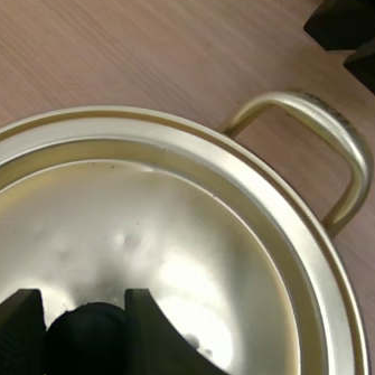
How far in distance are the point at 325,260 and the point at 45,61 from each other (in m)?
0.19

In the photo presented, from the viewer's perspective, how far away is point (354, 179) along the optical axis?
14.6 cm

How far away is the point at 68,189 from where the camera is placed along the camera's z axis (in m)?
0.16

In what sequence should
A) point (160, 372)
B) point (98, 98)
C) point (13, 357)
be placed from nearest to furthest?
point (160, 372)
point (13, 357)
point (98, 98)

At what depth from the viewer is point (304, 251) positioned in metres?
0.15

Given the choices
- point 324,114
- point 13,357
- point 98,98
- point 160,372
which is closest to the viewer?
point 160,372

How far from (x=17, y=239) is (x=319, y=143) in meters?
0.17

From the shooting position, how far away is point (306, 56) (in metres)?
0.26

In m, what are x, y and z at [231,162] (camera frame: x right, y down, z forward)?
(0.015, -0.009, 0.156)

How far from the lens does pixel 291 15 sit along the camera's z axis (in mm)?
267

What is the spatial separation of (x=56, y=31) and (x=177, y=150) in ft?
0.48

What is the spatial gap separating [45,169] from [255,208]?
7.7cm

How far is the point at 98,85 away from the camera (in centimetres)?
24.4

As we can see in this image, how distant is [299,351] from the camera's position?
0.491 feet

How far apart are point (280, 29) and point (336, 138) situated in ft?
0.47

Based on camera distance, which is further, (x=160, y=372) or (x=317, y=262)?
(x=317, y=262)

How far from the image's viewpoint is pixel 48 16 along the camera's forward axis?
25.5 cm

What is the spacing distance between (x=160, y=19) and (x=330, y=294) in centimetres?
18.6

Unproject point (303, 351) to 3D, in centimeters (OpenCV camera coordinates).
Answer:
(3.8, 5.5, 14.9)

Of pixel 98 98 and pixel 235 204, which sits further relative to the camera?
pixel 98 98

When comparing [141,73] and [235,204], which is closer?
[235,204]

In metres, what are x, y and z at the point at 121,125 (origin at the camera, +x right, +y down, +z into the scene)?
(-0.024, -0.022, 0.157)

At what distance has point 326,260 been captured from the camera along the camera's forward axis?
0.494 ft
